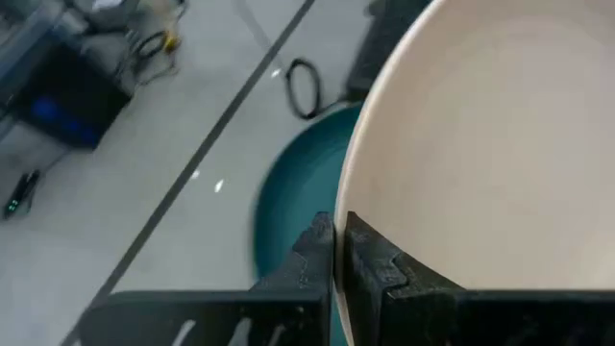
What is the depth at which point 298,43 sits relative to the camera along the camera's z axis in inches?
68.82

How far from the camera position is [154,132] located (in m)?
1.846

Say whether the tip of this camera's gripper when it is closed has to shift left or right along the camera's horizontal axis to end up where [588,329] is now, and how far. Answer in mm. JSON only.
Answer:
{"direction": "right", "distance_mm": 21}

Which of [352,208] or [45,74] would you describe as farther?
[45,74]

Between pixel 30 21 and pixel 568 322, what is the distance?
235.9 centimetres

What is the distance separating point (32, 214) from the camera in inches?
73.47

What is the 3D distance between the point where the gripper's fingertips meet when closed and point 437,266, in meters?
0.053

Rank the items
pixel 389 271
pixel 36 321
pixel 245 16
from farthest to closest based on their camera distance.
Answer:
pixel 245 16, pixel 36 321, pixel 389 271

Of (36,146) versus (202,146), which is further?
(36,146)

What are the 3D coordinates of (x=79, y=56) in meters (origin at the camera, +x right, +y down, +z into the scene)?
(-1.280, -0.663, 1.704)

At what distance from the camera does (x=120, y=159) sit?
184.0 cm

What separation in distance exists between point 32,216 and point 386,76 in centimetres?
246.2

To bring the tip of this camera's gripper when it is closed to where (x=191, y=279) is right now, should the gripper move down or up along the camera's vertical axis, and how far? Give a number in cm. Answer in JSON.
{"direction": "down", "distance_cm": 44.7}

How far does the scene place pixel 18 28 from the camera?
1.659 meters

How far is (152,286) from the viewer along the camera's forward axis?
1441 mm

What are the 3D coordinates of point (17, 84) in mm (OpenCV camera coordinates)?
(-1491, -468, 1571)

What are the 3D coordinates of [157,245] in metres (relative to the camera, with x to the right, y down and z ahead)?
(-0.753, 0.343, 1.523)

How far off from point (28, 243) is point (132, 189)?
0.720 m

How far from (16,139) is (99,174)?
738 mm

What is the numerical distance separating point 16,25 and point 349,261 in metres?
2.405

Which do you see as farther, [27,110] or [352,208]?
[27,110]

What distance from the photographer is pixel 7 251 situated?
1801 mm

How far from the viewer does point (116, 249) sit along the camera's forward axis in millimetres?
1581

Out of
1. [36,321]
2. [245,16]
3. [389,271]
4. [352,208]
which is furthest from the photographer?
[245,16]

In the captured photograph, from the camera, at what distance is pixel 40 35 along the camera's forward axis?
1.618 meters

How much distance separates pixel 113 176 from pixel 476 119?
81.14 inches

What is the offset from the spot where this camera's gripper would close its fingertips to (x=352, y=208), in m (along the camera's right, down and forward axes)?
(0.004, -0.008, -0.002)
